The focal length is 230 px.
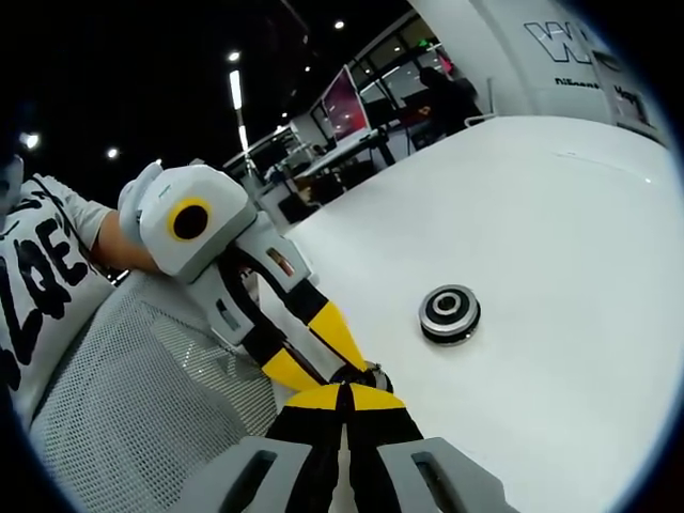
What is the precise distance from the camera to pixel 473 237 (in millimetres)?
202

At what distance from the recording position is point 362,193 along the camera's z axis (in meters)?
0.50

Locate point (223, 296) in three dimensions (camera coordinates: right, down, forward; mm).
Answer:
(-80, 17, 134)

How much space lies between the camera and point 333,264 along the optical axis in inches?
11.77

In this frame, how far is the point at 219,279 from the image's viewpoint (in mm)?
137

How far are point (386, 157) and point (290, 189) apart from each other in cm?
290.5

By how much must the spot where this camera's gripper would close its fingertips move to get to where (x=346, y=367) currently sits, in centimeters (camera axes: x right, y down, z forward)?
(-0.3, 0.2, 1.5)

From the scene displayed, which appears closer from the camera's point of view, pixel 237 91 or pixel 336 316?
pixel 336 316

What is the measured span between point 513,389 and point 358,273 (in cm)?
19.6

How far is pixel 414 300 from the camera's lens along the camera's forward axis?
183 mm

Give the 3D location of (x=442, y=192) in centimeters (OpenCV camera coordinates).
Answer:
(15.0, -12.1, 31.2)

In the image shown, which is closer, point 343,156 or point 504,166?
point 504,166

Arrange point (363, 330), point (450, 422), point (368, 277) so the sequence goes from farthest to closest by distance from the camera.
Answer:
1. point (368, 277)
2. point (363, 330)
3. point (450, 422)

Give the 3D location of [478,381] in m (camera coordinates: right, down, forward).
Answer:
(0.078, 0.065, 0.105)

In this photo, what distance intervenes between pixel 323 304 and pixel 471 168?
0.38 metres

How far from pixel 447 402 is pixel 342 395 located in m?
0.07

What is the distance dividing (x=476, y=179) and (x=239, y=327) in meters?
0.37

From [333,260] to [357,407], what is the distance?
0.790 feet

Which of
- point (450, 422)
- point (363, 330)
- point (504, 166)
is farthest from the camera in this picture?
point (504, 166)

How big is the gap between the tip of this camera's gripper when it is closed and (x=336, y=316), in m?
0.04

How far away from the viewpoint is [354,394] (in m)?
0.09

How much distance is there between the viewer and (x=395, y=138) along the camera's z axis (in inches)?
62.29

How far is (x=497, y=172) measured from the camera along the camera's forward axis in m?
0.28

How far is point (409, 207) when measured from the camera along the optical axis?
323 millimetres

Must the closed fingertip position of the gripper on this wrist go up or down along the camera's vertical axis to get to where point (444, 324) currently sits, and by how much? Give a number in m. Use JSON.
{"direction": "up", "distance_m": 0.029}

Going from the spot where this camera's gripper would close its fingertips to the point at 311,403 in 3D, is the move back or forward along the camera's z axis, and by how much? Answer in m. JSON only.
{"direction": "back", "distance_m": 0.048}

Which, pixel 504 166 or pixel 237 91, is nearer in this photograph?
pixel 504 166
